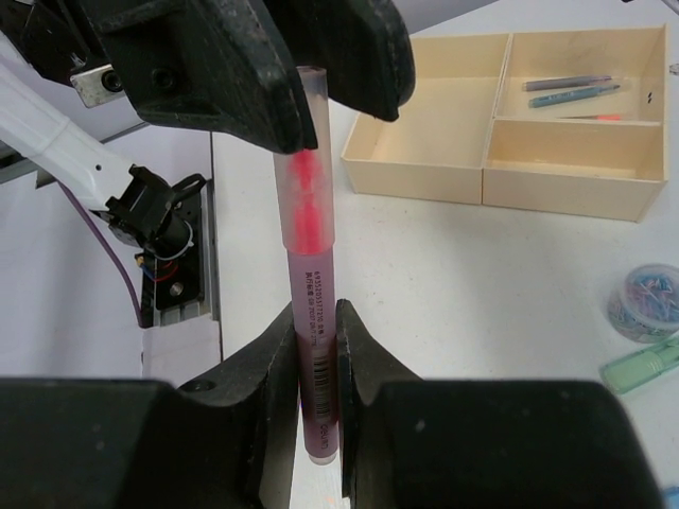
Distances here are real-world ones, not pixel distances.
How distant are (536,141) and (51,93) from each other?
764 millimetres

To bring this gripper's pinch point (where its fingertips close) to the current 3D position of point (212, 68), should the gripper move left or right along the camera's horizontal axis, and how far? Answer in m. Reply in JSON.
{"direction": "left", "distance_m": 0.024}

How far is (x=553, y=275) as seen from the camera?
0.443 m

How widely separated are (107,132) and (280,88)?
0.853 m

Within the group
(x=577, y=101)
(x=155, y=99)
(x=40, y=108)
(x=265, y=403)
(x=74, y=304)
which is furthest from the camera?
(x=74, y=304)

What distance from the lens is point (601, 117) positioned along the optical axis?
51.3 cm

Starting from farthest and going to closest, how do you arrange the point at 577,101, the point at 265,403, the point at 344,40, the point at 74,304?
the point at 74,304
the point at 577,101
the point at 344,40
the point at 265,403

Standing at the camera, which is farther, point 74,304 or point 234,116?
point 74,304

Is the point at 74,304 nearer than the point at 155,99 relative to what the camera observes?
No

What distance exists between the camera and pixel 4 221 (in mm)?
774

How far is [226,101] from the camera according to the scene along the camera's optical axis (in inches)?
3.96

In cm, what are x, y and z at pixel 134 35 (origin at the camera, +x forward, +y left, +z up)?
(10.9, 5.5, 6.0)

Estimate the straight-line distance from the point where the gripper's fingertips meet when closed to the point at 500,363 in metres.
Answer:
0.327

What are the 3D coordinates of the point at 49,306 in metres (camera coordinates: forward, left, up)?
(0.636, 0.449, -0.072)

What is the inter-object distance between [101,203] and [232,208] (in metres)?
0.195

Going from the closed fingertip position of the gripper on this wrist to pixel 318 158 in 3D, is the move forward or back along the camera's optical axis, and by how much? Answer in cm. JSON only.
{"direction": "back", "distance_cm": 6.0}

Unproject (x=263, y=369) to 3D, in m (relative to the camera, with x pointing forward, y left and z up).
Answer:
(0.082, 0.015, -0.022)

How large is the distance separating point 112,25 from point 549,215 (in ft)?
1.558

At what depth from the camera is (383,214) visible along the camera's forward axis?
1.769 feet

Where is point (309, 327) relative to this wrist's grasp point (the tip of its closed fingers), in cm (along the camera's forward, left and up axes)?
(-4.3, 0.2, -0.1)

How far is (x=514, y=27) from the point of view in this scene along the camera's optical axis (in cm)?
63.5

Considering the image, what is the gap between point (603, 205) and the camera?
1.430 feet

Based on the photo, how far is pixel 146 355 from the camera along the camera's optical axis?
21.27 inches

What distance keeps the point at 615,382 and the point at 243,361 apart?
402mm

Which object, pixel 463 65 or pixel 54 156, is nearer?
pixel 54 156

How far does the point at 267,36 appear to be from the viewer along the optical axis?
75 mm

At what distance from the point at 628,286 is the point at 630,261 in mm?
71
